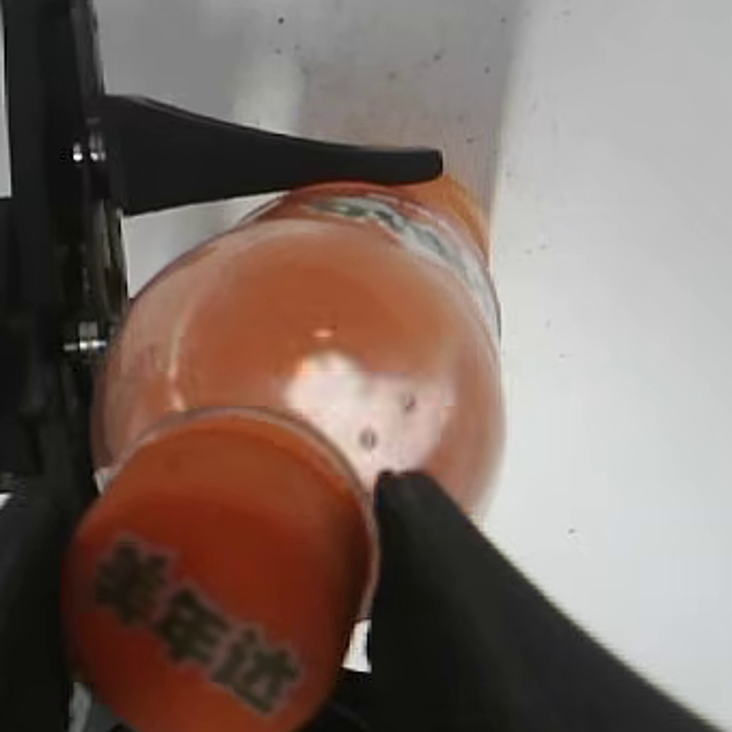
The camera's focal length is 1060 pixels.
1. is it lined up with the bottle within 2 inches or not
Reply YES or NO.
YES
2. How far away is the orange cap at (x=221, y=566) from the hand's fingertips, in inches? Digits only.
0.7
